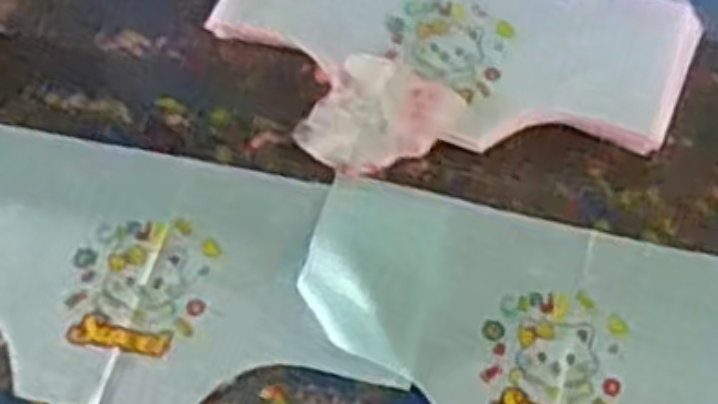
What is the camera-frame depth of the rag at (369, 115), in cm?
66.4
